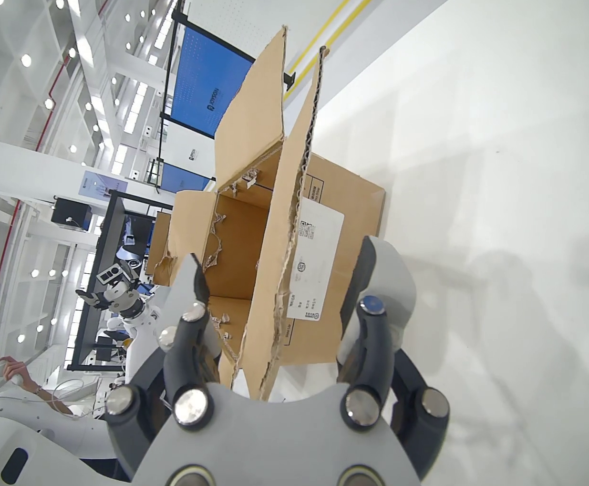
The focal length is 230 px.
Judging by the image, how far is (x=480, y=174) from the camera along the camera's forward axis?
22.1 cm

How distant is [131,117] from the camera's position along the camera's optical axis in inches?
204.36

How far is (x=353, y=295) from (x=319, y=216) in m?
0.18

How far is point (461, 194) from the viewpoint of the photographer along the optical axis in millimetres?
233

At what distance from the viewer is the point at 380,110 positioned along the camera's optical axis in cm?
35.3

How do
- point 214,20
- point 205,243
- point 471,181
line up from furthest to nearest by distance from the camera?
point 214,20 > point 205,243 > point 471,181

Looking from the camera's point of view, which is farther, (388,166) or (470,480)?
(388,166)

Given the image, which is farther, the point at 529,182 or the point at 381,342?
the point at 529,182

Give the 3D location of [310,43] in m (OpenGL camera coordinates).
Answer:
(0.145, 1.780, -1.969)

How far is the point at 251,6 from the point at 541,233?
2.45 metres

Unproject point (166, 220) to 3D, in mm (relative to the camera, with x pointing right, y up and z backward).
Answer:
(-630, 100, -1114)

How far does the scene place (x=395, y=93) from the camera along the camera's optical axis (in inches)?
13.15

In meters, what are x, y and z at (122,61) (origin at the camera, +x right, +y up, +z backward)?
(-3.574, 3.761, -4.372)

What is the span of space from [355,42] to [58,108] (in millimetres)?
5594

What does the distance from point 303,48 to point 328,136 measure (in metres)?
2.20

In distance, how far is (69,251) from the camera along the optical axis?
471.1 centimetres

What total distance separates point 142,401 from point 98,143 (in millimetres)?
7220

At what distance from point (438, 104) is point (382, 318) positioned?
1.012 ft

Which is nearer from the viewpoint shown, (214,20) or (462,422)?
(462,422)

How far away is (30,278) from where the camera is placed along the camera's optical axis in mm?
4107

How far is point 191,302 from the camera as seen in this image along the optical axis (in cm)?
9.4

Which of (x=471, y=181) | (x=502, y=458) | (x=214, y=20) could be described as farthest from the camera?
(x=214, y=20)

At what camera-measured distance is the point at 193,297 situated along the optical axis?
3.74 inches
